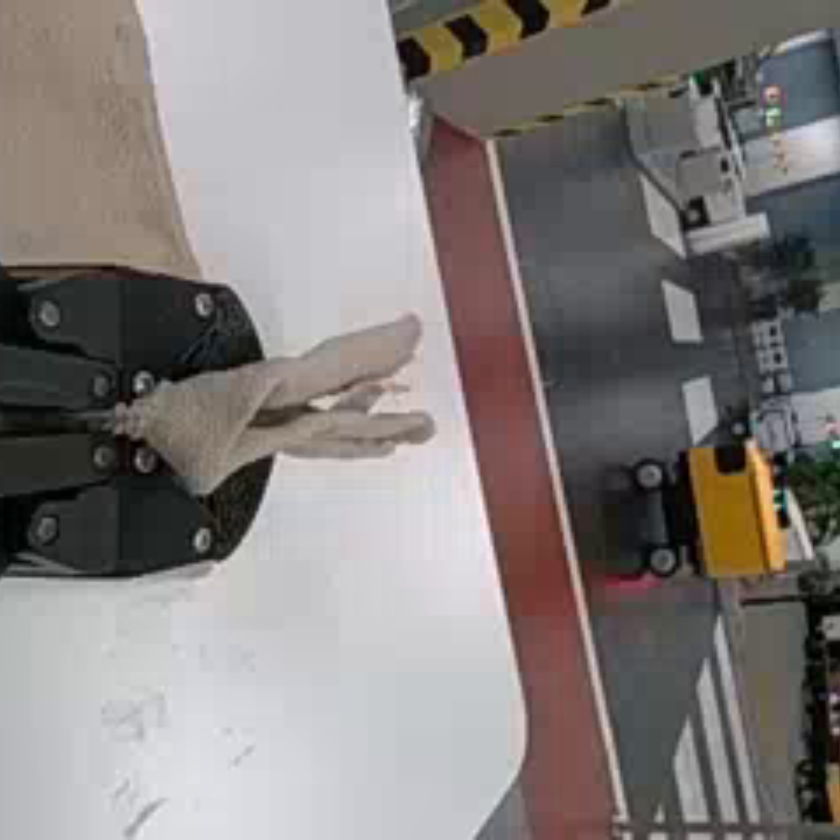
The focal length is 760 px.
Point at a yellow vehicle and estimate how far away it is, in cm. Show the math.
Position in the image: (726, 530)
Opposite edges: (703, 451), (718, 576)
Size in the image = √((718 − 703)² + (576 − 451)²) = 126 px
Actual size ≈ 68.4 cm
Depth = focal length × actual size / size in the image = 760 × 68.4 / 126 = 412.6 cm
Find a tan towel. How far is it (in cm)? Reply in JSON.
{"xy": [19, 96], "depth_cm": 25.7}
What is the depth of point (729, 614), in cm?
662.6
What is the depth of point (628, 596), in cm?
412.2
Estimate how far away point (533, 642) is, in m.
2.92
